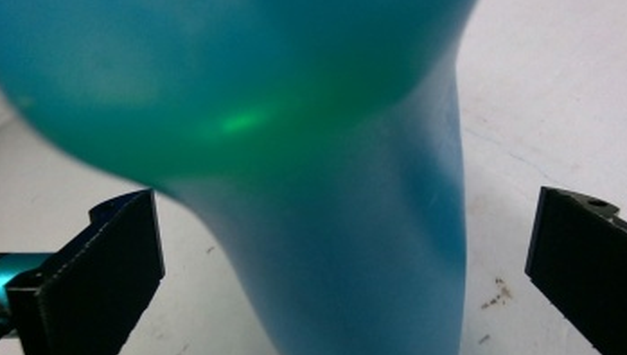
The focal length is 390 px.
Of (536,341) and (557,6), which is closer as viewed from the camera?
(536,341)

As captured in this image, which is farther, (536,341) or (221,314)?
(221,314)

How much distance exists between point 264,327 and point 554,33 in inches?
9.55

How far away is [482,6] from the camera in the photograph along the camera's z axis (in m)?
0.285

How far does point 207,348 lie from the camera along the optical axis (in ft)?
0.546

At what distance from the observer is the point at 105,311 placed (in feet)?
0.240

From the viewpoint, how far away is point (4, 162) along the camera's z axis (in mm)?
315

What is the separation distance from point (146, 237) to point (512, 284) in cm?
13.5

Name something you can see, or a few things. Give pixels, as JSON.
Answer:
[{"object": "blurred bottle", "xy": [281, 99]}]

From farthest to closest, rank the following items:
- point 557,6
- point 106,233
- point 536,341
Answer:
1. point 557,6
2. point 536,341
3. point 106,233

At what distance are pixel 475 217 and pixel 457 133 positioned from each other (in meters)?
0.055

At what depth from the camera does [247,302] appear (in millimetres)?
177

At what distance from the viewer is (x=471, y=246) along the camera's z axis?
16.7 cm

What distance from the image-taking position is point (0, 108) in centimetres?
38.6

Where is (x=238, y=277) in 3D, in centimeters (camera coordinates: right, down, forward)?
(-3.6, 4.8, 18.5)

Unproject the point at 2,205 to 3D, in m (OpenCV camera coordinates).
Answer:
(-0.227, 0.020, 0.275)

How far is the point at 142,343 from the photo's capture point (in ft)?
0.576

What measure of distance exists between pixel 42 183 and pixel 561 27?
1.213 feet
